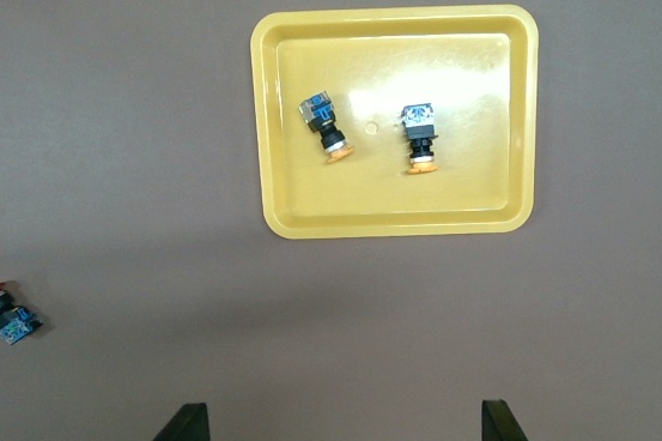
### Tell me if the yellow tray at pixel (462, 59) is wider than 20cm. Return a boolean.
True

